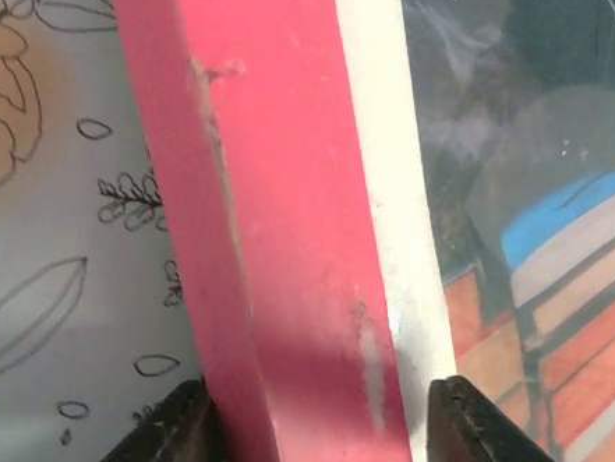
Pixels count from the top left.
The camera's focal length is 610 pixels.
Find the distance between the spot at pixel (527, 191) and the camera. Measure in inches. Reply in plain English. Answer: The spot at pixel (527, 191) sits 5.2 in from the camera.
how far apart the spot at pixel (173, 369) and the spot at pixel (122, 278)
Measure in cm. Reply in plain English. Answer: Measured in 3D, the distance from the spot at pixel (173, 369) to the spot at pixel (122, 278) is 1.7 cm.
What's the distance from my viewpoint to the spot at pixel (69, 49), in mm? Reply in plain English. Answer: The camera sees the spot at pixel (69, 49) at a depth of 81 mm.
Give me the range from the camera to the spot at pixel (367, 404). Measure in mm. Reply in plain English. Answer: The distance from the camera to the spot at pixel (367, 404) is 83 mm.
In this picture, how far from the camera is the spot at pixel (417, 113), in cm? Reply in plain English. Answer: The z-distance from the camera to the spot at pixel (417, 113) is 11.0 cm.
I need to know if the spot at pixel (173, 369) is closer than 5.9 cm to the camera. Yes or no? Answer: No.
